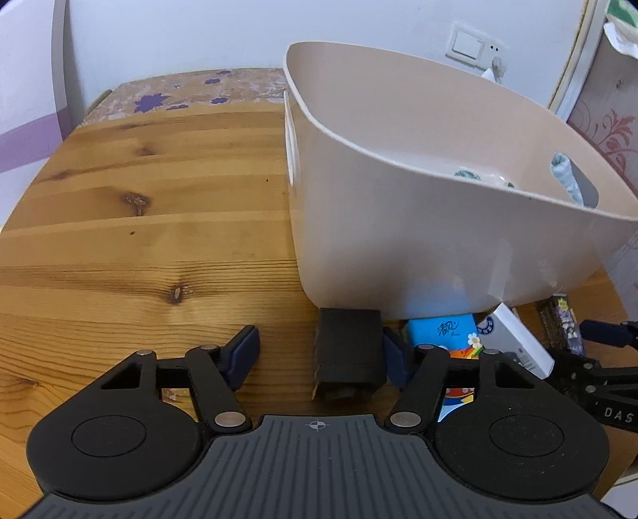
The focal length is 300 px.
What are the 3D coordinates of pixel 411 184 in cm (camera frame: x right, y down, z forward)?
(2.7, -2.3, 8.3)

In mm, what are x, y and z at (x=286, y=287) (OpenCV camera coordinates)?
(-21, 16, 191)

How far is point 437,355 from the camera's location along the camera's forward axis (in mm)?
95

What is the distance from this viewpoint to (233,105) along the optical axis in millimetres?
354

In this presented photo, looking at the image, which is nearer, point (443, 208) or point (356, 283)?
point (443, 208)

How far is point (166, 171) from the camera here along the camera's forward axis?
252mm

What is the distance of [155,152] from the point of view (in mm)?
272

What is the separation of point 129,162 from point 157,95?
20.9 centimetres

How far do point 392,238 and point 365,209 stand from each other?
0.016 metres

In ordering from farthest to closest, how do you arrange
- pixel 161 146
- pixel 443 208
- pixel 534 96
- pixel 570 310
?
1. pixel 534 96
2. pixel 161 146
3. pixel 570 310
4. pixel 443 208

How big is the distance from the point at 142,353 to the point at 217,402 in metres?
0.040

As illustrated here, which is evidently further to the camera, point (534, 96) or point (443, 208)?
point (534, 96)

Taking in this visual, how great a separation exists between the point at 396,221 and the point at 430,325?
0.090m

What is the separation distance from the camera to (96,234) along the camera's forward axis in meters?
0.196

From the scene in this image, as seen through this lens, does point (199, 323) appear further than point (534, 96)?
No

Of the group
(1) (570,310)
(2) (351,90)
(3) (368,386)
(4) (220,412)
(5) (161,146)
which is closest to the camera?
(4) (220,412)

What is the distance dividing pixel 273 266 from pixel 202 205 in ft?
0.284

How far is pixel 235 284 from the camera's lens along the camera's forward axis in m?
0.188

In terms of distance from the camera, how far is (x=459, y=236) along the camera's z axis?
0.102 m

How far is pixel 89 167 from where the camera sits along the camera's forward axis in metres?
0.251

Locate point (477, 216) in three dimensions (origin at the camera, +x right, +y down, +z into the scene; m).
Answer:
(0.055, -0.016, 0.093)

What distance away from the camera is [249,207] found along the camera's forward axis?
232 millimetres

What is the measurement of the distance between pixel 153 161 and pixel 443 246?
28.5cm
